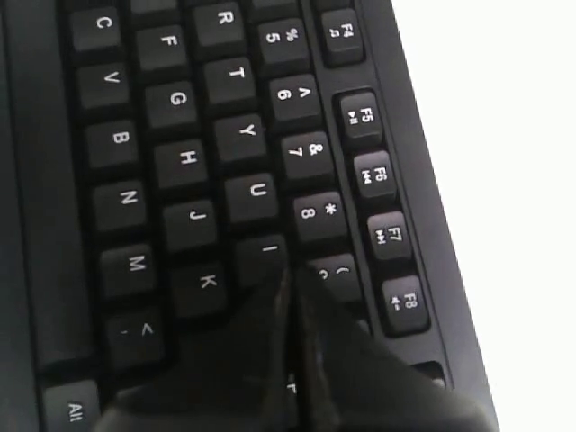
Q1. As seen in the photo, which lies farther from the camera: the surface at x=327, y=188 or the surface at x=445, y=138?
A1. the surface at x=445, y=138

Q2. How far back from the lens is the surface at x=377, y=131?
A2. roughly 13.7 centimetres

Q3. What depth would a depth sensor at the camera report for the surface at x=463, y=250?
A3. roughly 15.1 centimetres

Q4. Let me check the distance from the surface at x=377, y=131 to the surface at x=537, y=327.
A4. roughly 8.6 centimetres

